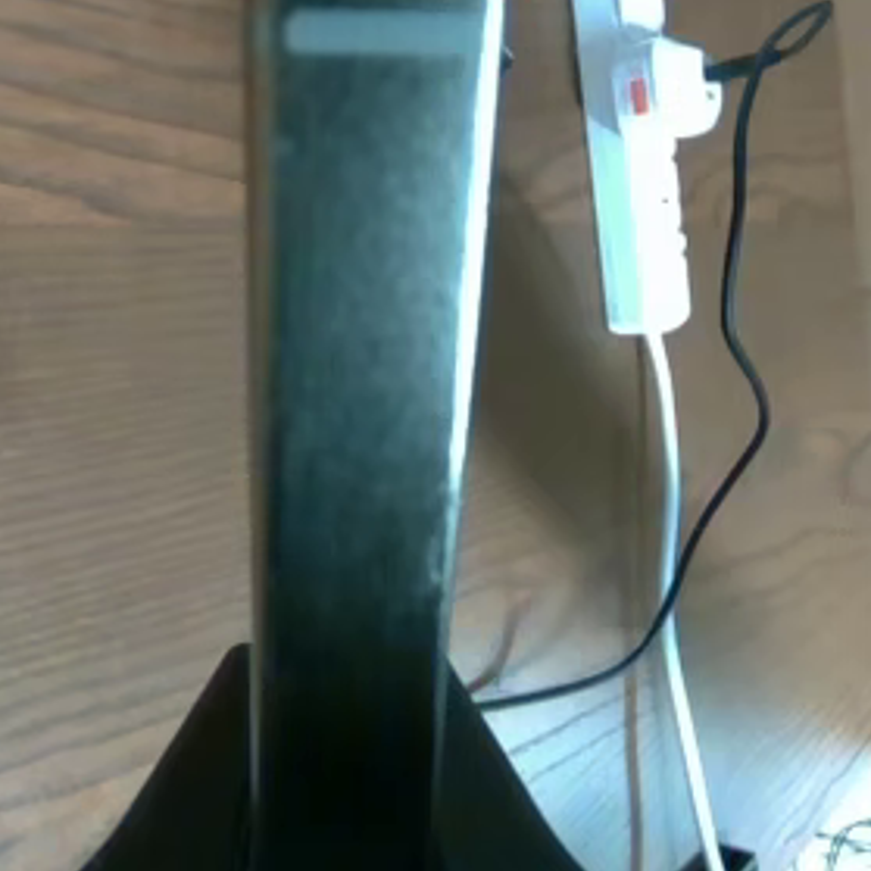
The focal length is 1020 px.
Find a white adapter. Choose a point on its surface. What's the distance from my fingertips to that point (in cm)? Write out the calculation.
Where the fingertips would meet: pixel (329, 701), depth ≈ 9.5 cm
White adapter: pixel (654, 104), depth ≈ 49.9 cm
Ahead = object depth - fingertip depth = 49.9 - 9.5 = 40.4 cm
Right of the fingertips ≈ 15.6 cm
Down from the fingertips ≈ -15.1 cm
Straight-line distance = √(ahead² + right² + down²) = √(40.4² + 15.6² + (-15.1)²) = 45.9 cm
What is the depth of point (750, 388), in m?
0.69
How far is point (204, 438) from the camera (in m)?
0.35
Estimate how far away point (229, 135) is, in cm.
36.6
